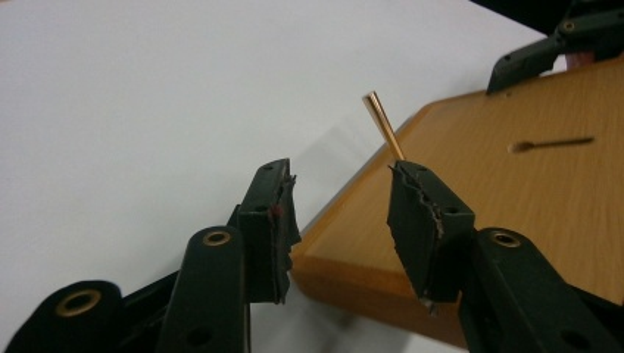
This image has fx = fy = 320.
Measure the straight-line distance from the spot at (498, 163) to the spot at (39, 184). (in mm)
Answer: approx. 211 millimetres
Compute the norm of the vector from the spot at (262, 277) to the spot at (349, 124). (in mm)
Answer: approx. 169 millimetres
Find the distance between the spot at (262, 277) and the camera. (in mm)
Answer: approx. 73 millimetres
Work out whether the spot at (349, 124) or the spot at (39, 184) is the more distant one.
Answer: the spot at (349, 124)
